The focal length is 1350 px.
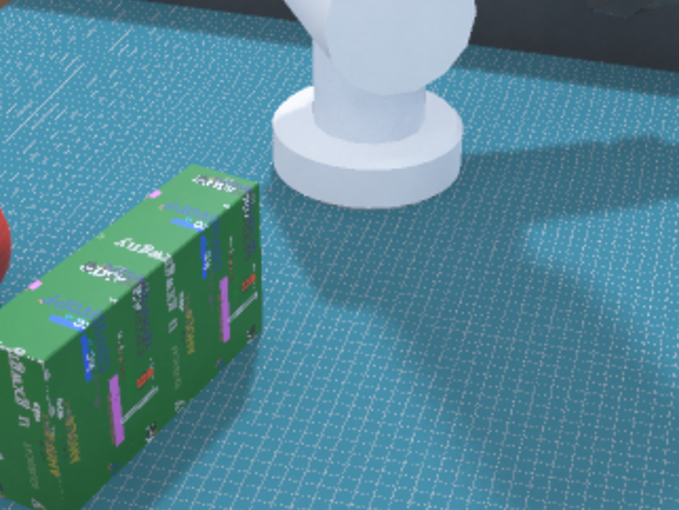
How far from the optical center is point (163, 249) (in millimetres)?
635

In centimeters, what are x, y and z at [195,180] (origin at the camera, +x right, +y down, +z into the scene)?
(-7.3, -3.8, 69.0)

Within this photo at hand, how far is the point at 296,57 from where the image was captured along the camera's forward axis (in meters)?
1.03

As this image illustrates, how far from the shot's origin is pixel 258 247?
2.322ft

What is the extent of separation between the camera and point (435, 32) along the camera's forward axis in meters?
0.80

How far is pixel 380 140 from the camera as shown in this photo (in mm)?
846

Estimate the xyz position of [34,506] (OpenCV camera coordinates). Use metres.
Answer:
(-0.138, 0.115, 0.618)

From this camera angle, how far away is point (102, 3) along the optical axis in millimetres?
1111

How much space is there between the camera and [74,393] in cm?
59.0

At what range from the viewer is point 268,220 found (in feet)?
2.74

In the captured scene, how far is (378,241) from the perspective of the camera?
81.8cm
